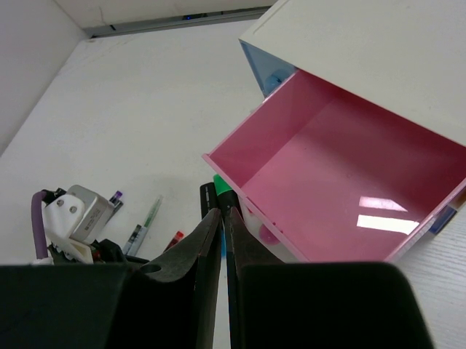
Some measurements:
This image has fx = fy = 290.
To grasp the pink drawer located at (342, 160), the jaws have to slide right.
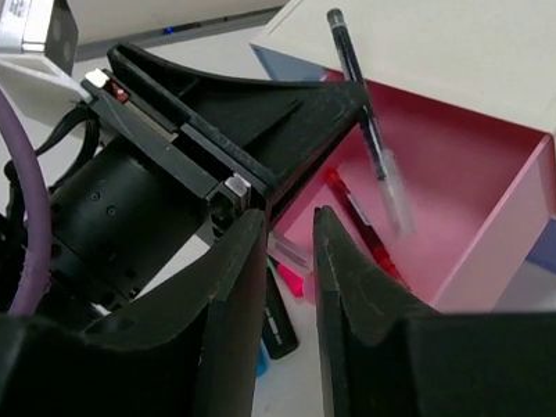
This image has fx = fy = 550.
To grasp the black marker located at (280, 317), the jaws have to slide left.
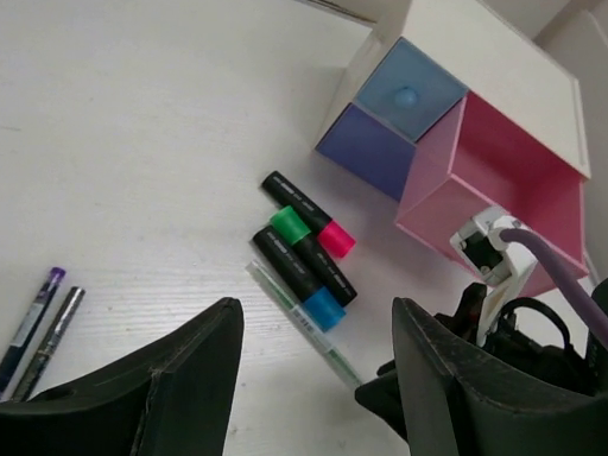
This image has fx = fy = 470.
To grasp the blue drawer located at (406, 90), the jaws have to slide right.
